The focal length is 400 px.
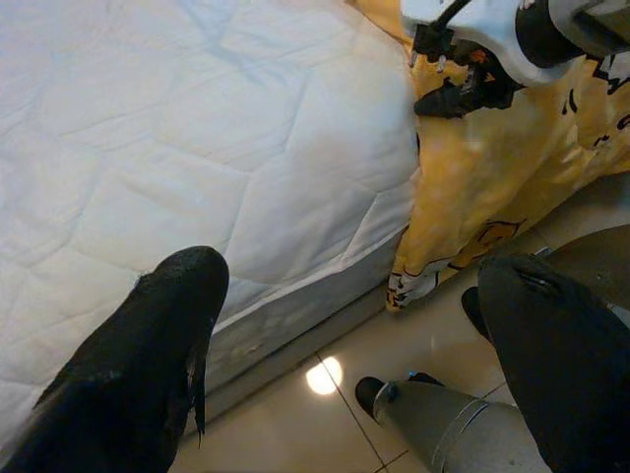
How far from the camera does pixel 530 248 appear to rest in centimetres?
86.0

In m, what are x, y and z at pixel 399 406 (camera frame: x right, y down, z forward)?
(0.096, 0.197, 0.465)

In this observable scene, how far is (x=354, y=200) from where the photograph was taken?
13.83 inches

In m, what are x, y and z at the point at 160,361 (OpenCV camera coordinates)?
(-0.025, 0.020, 0.065)

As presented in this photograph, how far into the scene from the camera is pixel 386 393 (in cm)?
54.1

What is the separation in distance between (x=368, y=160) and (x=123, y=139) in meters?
0.213

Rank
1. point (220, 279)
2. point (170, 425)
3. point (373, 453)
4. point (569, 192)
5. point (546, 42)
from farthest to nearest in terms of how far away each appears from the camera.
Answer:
point (373, 453), point (569, 192), point (546, 42), point (220, 279), point (170, 425)

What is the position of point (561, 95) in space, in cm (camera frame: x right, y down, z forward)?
(21.8, -12.6, 35.2)

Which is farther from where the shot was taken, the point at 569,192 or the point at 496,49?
the point at 569,192

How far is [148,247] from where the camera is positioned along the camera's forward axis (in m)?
0.325

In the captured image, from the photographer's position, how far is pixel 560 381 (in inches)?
2.72

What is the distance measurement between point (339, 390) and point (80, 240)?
618 mm

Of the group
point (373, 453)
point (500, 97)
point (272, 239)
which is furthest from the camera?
point (373, 453)

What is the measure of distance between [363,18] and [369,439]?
719 millimetres

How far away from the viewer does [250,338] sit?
0.434 metres

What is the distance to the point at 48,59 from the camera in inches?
15.12

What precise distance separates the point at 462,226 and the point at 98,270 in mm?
352

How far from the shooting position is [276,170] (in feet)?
1.101

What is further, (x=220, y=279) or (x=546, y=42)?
(x=546, y=42)

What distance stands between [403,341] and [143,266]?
0.623 metres

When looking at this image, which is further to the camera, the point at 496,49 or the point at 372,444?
the point at 372,444

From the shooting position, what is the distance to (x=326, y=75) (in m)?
0.348

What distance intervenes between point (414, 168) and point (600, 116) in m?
0.213
